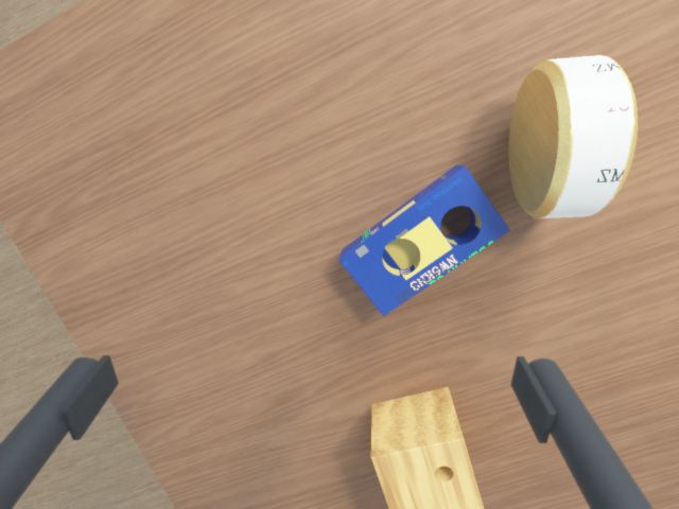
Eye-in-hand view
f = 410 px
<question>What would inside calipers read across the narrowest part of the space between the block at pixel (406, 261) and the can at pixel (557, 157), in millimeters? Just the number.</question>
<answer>13</answer>
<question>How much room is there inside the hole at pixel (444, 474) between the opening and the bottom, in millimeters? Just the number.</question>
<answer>11</answer>
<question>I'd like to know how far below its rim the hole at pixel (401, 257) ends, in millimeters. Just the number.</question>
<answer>14</answer>
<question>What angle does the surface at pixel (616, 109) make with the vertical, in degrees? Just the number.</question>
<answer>74</answer>
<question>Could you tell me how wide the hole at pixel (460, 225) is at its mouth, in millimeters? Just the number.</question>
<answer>25</answer>
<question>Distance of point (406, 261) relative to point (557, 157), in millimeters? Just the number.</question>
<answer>115</answer>
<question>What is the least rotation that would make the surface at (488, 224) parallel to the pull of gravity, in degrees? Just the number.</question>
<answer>90</answer>
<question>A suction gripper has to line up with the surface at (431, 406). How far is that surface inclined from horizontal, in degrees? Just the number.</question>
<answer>90</answer>
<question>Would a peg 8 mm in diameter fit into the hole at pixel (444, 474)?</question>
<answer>yep</answer>
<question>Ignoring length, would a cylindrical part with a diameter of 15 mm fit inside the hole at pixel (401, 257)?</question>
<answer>yep</answer>
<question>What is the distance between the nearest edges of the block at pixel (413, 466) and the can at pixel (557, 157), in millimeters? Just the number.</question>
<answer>143</answer>
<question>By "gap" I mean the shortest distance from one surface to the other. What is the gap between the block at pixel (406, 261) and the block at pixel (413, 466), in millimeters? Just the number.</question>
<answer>81</answer>
